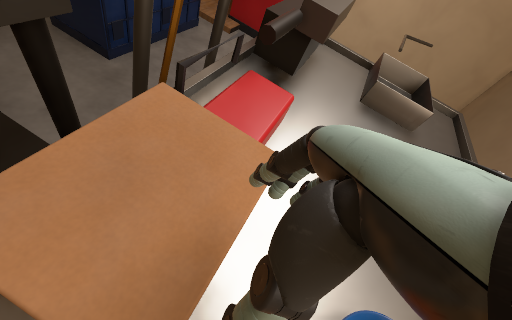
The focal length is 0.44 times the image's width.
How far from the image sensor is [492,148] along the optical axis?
7.584 ft

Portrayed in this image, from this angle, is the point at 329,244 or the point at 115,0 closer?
the point at 329,244

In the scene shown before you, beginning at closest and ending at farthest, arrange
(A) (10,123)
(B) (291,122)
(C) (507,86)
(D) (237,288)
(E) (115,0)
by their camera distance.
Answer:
(D) (237,288)
(B) (291,122)
(A) (10,123)
(E) (115,0)
(C) (507,86)

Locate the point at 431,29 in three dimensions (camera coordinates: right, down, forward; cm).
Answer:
(205.7, -153.0, 277.3)

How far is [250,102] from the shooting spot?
483 millimetres

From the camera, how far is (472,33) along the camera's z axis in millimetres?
2644

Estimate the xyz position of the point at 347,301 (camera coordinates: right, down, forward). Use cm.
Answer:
(15.3, 23.6, 39.4)

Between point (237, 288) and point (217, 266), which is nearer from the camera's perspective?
point (217, 266)

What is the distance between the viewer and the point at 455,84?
117.90 inches

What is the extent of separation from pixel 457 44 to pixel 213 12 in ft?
9.343

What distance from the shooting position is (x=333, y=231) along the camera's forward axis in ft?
0.235

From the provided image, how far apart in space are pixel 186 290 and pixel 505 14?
382.9 centimetres

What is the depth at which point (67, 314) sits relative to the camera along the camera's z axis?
177 millimetres

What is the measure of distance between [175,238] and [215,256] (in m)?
0.043

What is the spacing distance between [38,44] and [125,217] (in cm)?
59.8

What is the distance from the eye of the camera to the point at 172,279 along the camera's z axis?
212 mm

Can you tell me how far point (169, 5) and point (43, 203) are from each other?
2307 mm

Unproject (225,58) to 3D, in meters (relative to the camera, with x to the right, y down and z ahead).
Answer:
(-0.086, -0.285, 0.664)

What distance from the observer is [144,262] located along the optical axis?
0.212 m

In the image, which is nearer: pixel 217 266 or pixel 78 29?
pixel 217 266

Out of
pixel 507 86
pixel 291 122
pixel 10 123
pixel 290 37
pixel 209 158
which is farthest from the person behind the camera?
pixel 507 86

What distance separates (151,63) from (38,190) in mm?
1969

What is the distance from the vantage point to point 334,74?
900 millimetres
